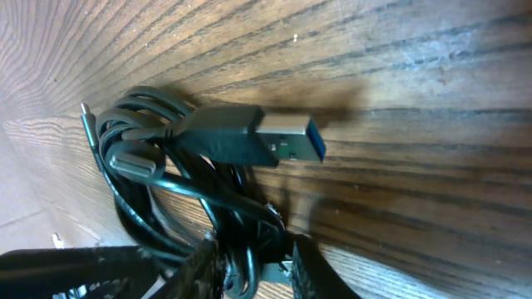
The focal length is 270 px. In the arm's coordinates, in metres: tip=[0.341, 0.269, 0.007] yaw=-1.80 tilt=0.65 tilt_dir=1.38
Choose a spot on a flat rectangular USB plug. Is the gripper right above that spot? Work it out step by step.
Flat rectangular USB plug: pixel (286, 143)
Where the gripper would land: (277, 232)
Gap right in the picture ≈ 0.007 m
Gap up in the picture ≈ 0.042 m
Picture right, in the arm's axes = (cos(yaw), sin(yaw)) = (cos(-1.80), sin(-1.80)) = (-0.227, -0.974)
Picture up, in the arm's axes = (-sin(yaw), cos(yaw)) = (0.974, -0.227)
Move = gap right × picture right + gap up × picture up = 0.007 × (-0.227, -0.974) + 0.042 × (0.974, -0.227) = (0.039, -0.016) m
New position = tip + move = (0.341, 0.269) + (0.039, -0.016) = (0.380, 0.253) m
Length of the move = √(0.039² + (-0.016)²) = 0.042 m
Lined up (within 0.02 m)? 0.042 ≥ 0.02, so no
